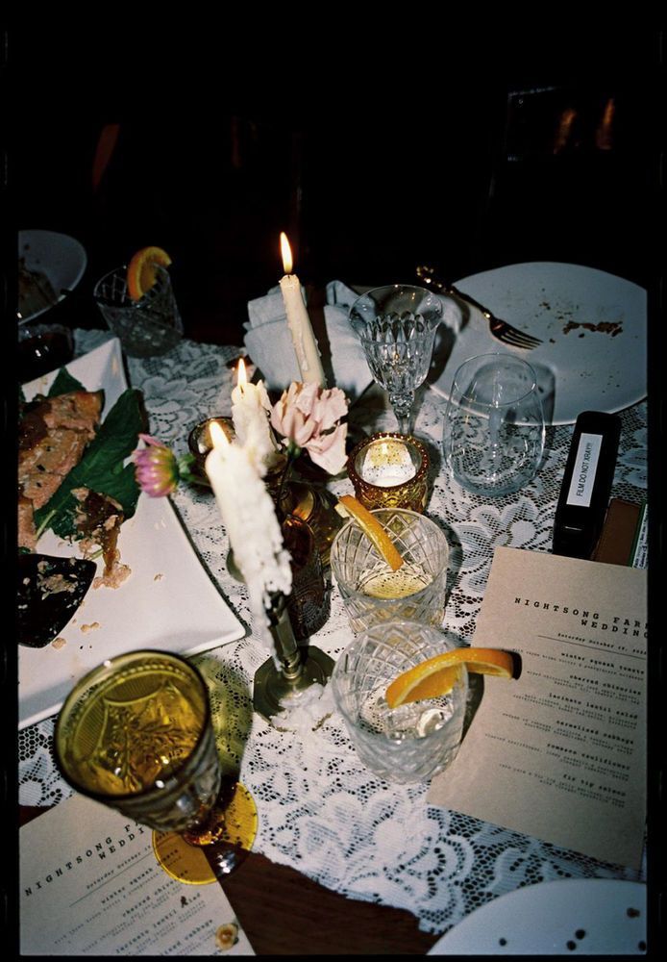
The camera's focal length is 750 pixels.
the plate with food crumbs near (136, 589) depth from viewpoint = 21.1 in
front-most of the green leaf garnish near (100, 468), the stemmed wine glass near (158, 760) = the stemmed wine glass
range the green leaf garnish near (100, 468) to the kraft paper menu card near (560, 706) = 15.5 in
